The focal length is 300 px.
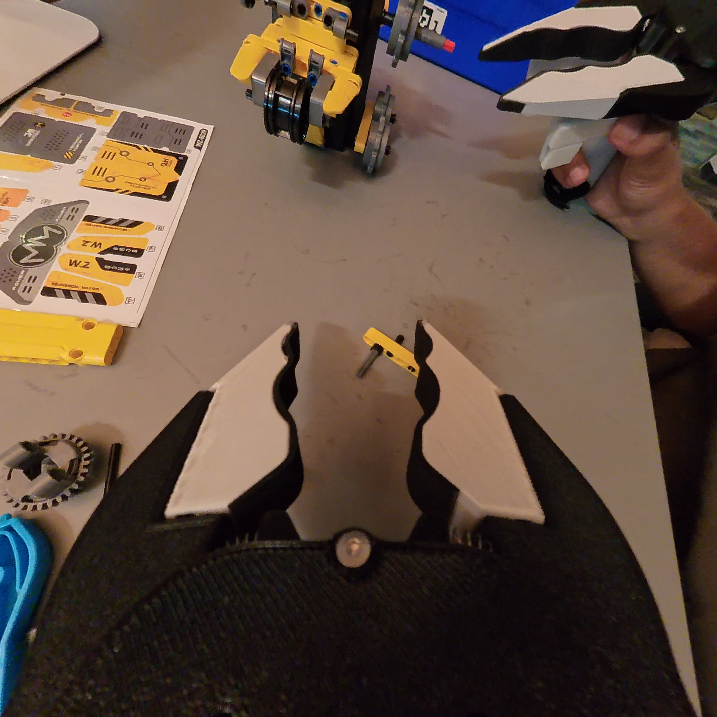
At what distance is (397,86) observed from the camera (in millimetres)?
335

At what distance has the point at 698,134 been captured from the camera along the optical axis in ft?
8.228

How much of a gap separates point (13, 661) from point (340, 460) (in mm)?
130

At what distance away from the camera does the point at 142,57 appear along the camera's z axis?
264 mm

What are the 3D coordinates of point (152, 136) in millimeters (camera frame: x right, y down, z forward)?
(-156, -168, 227)

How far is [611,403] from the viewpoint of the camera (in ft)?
0.687

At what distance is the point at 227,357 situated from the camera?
6.62 inches

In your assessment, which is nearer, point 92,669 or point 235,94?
point 92,669

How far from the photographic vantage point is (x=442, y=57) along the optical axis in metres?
0.367

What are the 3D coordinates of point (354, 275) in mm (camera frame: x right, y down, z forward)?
(-3, -58, 211)

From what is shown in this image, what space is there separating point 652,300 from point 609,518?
1.224 ft

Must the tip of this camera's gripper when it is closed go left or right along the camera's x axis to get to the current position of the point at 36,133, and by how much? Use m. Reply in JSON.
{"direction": "left", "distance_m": 0.220}

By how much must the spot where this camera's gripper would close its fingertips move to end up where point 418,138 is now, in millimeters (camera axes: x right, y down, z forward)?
(60, -205, 147)

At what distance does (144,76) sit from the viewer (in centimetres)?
25.4

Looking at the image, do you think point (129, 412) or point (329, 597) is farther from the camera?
point (129, 412)

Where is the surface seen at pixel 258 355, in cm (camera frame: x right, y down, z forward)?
(-3.7, -0.1, 11.0)

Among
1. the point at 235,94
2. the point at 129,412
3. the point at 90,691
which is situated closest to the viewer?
the point at 90,691

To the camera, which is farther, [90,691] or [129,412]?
[129,412]

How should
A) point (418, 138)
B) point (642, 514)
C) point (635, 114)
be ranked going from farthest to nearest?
point (418, 138)
point (635, 114)
point (642, 514)

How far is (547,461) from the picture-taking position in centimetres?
7.2

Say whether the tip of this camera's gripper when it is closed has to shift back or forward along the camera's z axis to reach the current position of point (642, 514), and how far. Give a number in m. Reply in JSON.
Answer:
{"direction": "forward", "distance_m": 0.026}

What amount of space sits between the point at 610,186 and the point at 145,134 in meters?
0.382

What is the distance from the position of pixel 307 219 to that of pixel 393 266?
0.074m

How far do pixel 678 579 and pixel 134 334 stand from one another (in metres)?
0.327

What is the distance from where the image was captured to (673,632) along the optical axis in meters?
0.154

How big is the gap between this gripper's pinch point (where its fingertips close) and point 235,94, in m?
0.274

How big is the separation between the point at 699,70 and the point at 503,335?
188 millimetres
